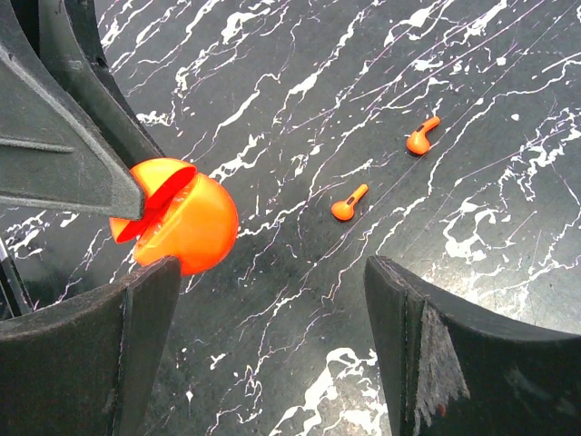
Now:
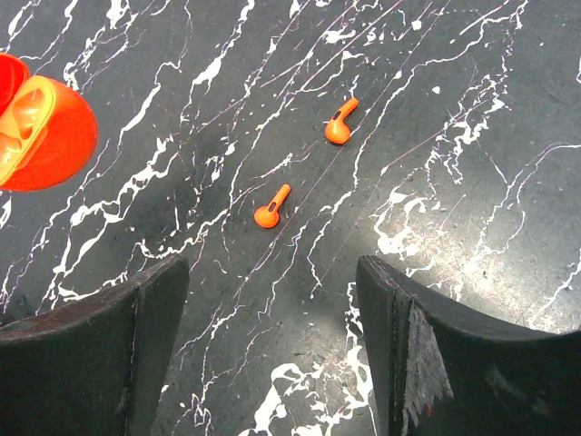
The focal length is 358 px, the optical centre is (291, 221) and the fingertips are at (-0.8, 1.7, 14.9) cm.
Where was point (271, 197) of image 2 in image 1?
[349, 194]
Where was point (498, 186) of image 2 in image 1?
[571, 207]
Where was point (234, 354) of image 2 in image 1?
[293, 333]
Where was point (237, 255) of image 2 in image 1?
[309, 243]
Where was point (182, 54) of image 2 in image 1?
[282, 68]
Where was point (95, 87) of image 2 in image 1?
[202, 89]
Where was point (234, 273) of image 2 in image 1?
[304, 259]
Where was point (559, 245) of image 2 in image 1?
out of view
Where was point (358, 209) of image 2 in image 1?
[429, 213]
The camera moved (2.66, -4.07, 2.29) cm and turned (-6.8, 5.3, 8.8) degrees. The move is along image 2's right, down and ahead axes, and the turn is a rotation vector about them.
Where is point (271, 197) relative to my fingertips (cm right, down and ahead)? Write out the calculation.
Match in image 1: (349, 194)
Lens distortion: small
With the camera's turn undone = (349, 194) rotated by (6.8, -5.3, -8.8) degrees = (308, 145)
Disparity in y = 145 - 197 = -52 px
Pixels from centre = 145 - 221 = -76 px
Depth = (focal length * move down - pixels from centre * move ahead) / disparity = (358 * (-4.07) - (-76) * 2.29) / (-52) = (-1457.06 - (-174.04)) / (-52) = -1283.02 / (-52) = 24.7 cm
Right of the camera = (x - centre x) * depth / focal length = (271 - 291) * 24.7 / 358 = -1.4 cm
Down from the camera = (y - centre y) * depth / focal length = (197 - 221) * 24.7 / 358 = -1.7 cm
From the fingertips = (right, down, depth) - fingertips = (-1.4, -1.7, 24.7) - (-0.8, 1.7, 14.9) = (-0.6, -3.4, 9.8) cm
Between the fingers? no
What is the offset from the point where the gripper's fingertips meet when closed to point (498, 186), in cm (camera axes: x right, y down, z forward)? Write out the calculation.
Match in image 1: (571, 207)
Lens distortion: small
With the camera's turn undone = (571, 207) rotated by (6.8, -5.3, -8.8) degrees = (517, 128)
Disparity in y = 128 - 186 = -58 px
Pixels from centre = 128 - 221 = -93 px
Depth = (focal length * move down - pixels from centre * move ahead) / disparity = (358 * (-4.07) - (-93) * 2.29) / (-58) = (-1457.06 - (-212.97)) / (-58) = -1244.09 / (-58) = 21.4 cm
Right of the camera ~ 12.6 cm
Down from the camera ~ -2.1 cm
From the fingertips = (right, down, depth) - fingertips = (12.6, -2.1, 21.4) - (-0.8, 1.7, 14.9) = (13.4, -3.8, 6.5) cm
Between the fingers? no
